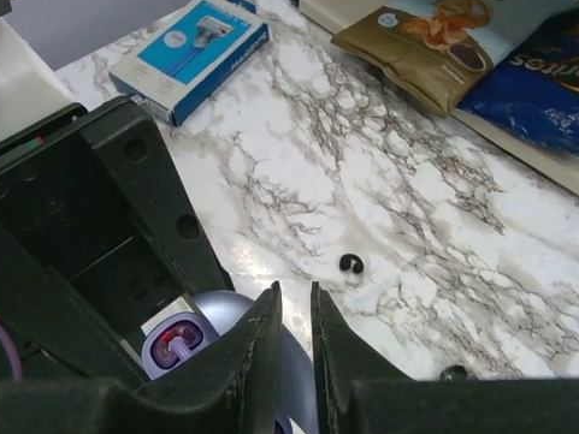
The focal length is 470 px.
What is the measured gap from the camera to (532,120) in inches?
19.85

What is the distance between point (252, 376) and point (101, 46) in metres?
0.747

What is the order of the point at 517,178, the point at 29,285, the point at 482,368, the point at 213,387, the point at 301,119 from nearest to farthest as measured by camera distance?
the point at 213,387 → the point at 29,285 → the point at 482,368 → the point at 517,178 → the point at 301,119

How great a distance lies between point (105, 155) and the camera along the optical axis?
0.150m

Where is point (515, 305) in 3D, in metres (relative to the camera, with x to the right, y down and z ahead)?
(0.237, 0.093, 0.477)

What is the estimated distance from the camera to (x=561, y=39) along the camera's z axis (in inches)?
22.81

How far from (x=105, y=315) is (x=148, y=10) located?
0.654 m

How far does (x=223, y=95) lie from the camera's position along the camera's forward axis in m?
0.634

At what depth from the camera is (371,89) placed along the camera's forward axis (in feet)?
2.054

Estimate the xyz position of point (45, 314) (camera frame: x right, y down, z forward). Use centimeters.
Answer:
(-7.7, 3.1, 15.1)

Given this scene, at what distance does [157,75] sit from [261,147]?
0.165 metres

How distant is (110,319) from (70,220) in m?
0.048

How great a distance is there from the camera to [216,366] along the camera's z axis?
8.7 cm

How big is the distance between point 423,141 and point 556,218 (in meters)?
0.179

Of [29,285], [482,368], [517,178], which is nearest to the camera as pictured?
[29,285]

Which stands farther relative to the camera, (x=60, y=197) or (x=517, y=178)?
(x=517, y=178)

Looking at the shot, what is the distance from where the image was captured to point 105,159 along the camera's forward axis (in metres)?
0.151

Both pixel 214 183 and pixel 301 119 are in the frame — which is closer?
pixel 214 183

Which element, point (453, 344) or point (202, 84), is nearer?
point (453, 344)

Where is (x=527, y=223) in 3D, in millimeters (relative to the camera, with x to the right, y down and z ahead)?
(270, 7, 521)

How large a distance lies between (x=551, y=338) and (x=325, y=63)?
44.2 cm

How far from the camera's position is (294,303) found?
1.620ft

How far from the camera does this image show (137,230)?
0.187m
